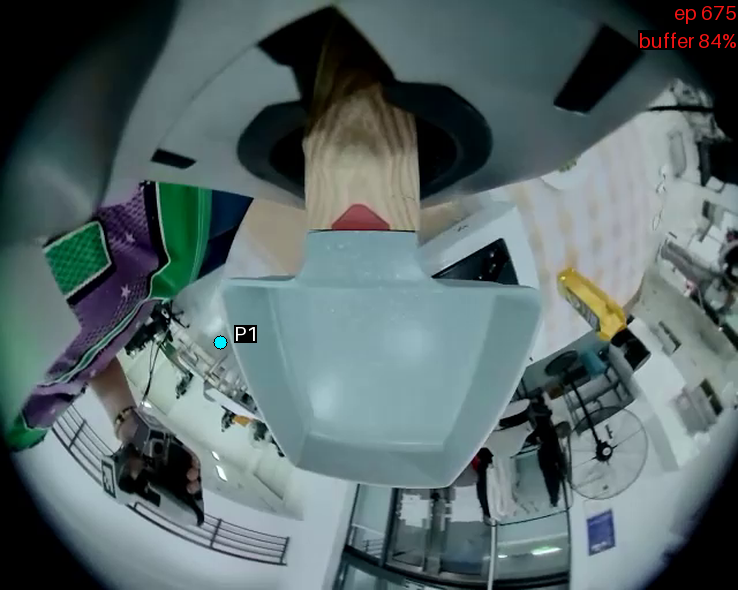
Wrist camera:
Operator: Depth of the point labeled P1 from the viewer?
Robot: 8.4 feet
